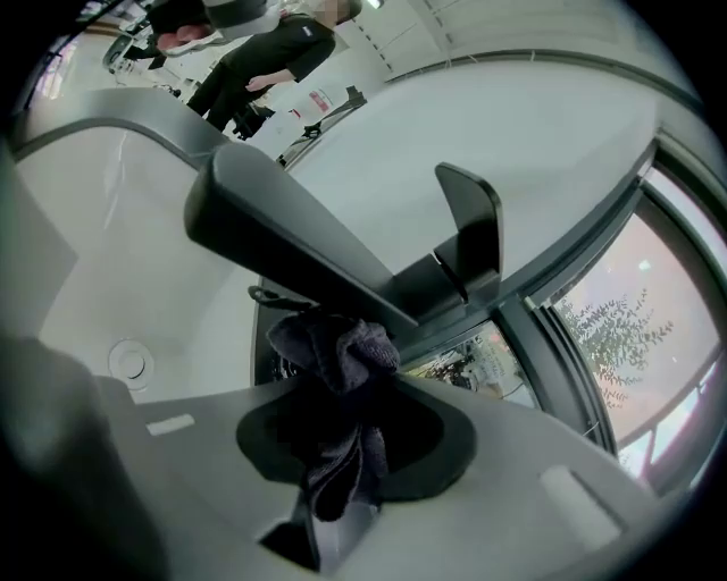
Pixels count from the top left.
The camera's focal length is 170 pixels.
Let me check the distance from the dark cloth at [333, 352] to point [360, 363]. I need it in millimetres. 17 millimetres
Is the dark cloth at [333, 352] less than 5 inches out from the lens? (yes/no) Yes
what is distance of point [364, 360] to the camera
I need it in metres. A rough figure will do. 0.09 metres
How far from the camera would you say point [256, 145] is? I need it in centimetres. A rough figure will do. 104 centimetres
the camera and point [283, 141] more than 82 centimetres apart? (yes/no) Yes
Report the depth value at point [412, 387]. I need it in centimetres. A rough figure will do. 8 centimetres
